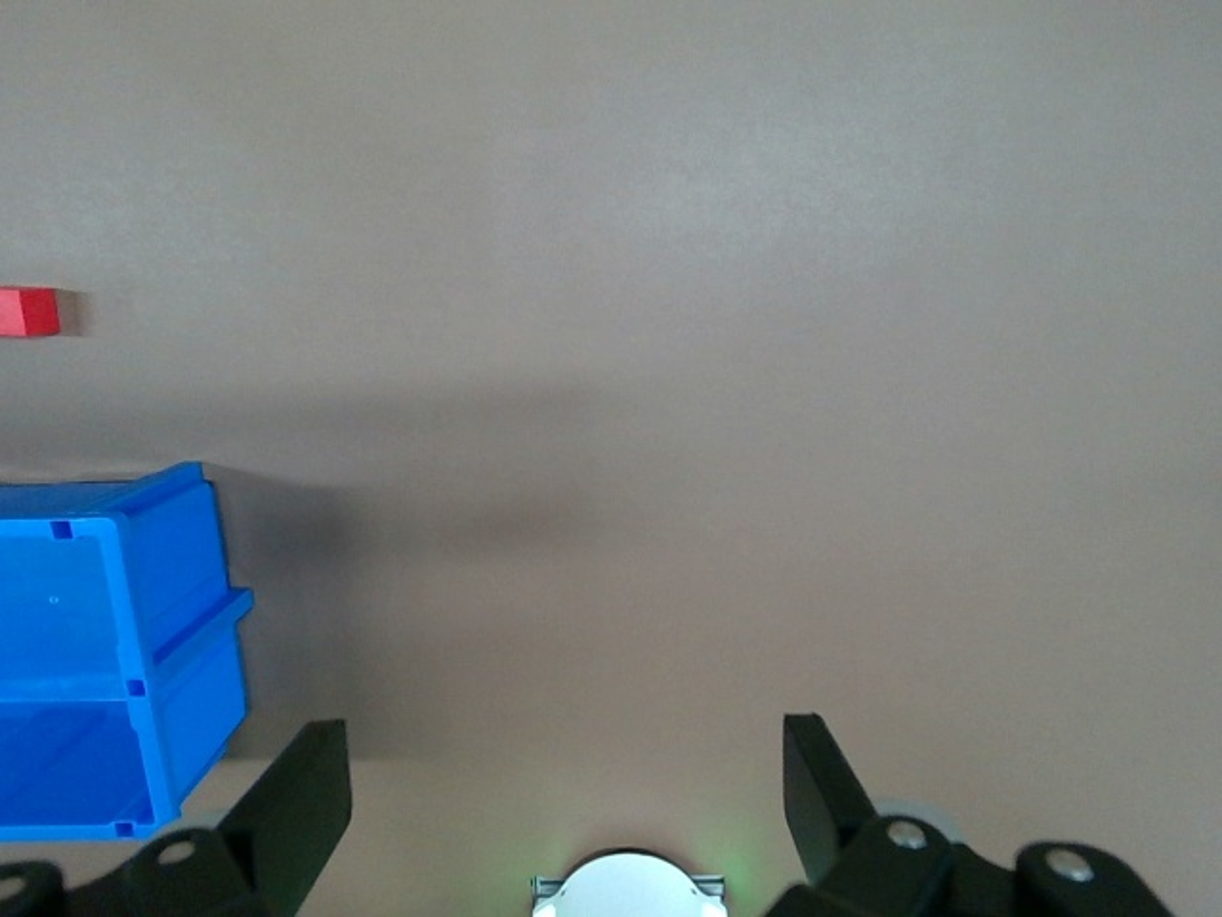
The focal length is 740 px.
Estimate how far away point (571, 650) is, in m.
0.653
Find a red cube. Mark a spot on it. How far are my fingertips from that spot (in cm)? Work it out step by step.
Where the fingertips would meet: at (567, 730), depth ≈ 16.4 cm
Red cube: at (27, 306), depth ≈ 55.5 cm
Ahead = object depth - fingertip depth = 55.5 - 16.4 = 39.1 cm
Right of the fingertips ≈ -43.5 cm
Down from the fingertips ≈ -17.7 cm
Distance = √(ahead² + right² + down²) = √(39.1² + (-43.5)² + (-17.7)²) = 61.1 cm
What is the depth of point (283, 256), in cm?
57.6
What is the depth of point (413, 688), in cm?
66.6
